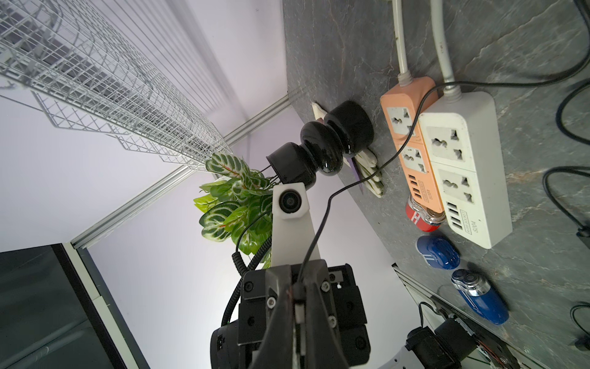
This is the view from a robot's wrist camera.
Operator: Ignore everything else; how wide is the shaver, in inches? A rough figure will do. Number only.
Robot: 2
